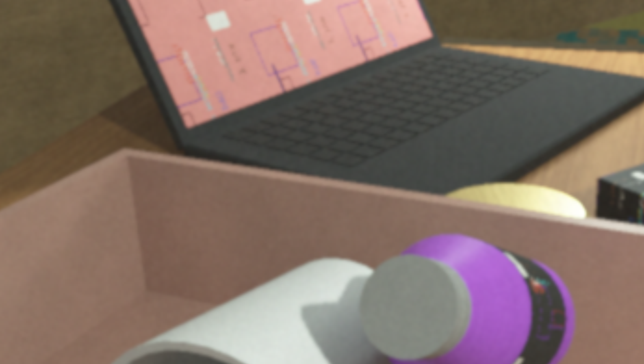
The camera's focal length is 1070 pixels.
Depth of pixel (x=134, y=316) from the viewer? 20.6 inches
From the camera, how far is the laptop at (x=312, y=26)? 33.4 inches
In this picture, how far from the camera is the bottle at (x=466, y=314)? 12.0 inches
